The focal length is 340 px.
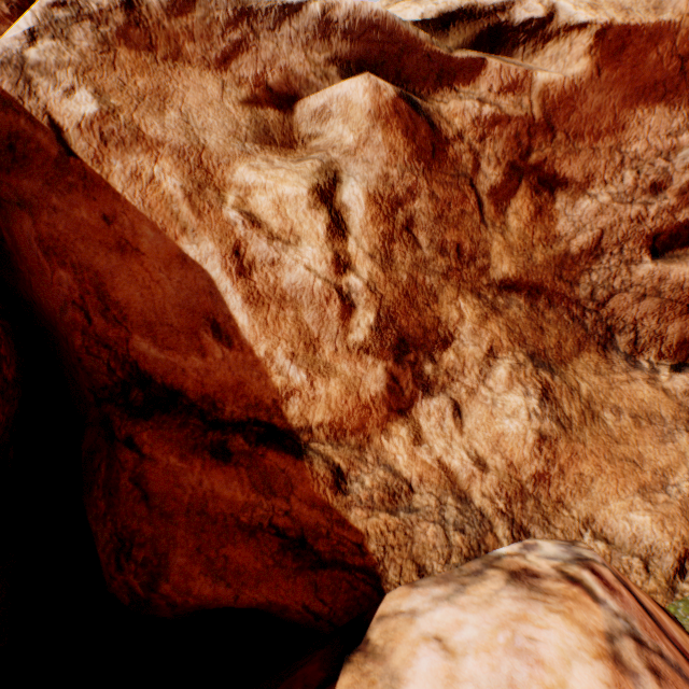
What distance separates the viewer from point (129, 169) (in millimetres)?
4395

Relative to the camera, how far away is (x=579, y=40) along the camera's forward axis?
498 centimetres

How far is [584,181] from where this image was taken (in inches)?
222

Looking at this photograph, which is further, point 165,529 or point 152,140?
point 152,140

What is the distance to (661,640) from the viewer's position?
3.92 meters

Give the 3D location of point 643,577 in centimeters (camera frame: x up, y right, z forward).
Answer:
(-365, 467, 539)

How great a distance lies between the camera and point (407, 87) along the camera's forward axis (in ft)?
17.0

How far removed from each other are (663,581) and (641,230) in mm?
5621

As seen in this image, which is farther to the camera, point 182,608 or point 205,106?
point 205,106

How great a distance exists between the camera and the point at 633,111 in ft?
17.4

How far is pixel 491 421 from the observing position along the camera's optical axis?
5320 mm

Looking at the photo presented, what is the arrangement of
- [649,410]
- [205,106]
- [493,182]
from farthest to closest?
1. [649,410]
2. [493,182]
3. [205,106]

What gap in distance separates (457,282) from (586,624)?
175 inches

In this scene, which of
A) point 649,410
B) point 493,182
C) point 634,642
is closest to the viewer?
point 634,642

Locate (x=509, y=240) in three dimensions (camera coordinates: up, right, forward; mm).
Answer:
(1706, 2713, 5656)

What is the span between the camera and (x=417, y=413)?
208 inches

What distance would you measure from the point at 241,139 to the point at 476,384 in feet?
16.6

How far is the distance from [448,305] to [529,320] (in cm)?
155

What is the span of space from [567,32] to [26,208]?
770 cm

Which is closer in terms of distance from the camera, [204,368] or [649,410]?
[204,368]

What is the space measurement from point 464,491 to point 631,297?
4498mm

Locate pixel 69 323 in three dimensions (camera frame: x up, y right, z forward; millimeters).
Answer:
(256, -3359, 4207)

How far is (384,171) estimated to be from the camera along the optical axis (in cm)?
494
